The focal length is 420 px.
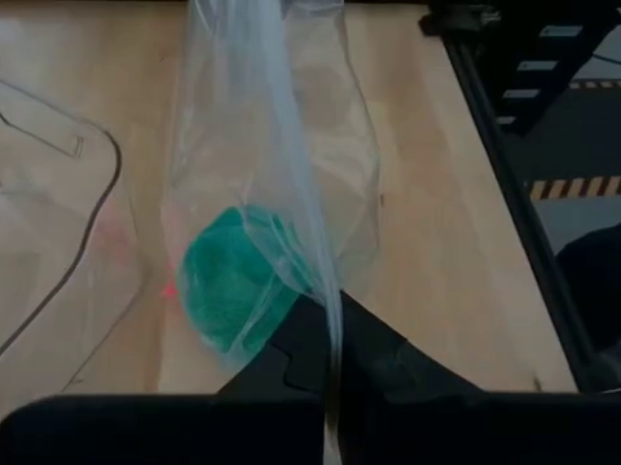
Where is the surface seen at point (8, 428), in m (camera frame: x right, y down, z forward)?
(-0.026, 0.017, 0.034)

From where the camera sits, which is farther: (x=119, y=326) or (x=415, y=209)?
(x=415, y=209)

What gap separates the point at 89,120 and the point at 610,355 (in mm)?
411

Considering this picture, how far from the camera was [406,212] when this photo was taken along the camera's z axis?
313mm

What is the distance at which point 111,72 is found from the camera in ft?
1.18

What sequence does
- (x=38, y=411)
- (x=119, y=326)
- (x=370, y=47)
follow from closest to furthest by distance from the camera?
(x=38, y=411)
(x=119, y=326)
(x=370, y=47)

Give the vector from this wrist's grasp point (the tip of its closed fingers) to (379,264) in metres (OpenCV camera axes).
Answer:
(0.043, 0.002, 0.179)

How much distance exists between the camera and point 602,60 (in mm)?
1714

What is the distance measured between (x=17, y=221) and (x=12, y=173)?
1.79 inches

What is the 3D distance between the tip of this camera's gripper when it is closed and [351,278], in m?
0.17

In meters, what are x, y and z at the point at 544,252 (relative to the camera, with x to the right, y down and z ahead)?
(0.164, 0.014, 0.304)

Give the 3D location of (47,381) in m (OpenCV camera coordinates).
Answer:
(-0.151, 0.086, 0.229)

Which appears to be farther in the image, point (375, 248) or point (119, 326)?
point (375, 248)

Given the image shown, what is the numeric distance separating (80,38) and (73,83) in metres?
0.06

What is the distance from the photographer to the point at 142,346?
244mm

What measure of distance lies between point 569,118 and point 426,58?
1357 millimetres

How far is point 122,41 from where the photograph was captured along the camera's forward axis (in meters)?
0.38

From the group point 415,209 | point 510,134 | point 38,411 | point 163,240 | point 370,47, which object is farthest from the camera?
point 510,134

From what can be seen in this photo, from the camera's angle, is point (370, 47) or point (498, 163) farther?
point (370, 47)

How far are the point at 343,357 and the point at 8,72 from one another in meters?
0.42

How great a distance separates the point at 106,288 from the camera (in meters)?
0.26

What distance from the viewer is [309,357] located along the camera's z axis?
0.224 ft

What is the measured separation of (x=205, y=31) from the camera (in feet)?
1.24

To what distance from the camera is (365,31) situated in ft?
1.38

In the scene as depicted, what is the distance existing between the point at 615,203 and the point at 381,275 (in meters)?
1.38

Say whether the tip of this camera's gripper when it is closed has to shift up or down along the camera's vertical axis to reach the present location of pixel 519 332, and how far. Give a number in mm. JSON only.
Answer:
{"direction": "down", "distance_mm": 44}

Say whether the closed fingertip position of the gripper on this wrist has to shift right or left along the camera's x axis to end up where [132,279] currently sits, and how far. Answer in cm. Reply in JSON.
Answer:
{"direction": "left", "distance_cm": 11.9}
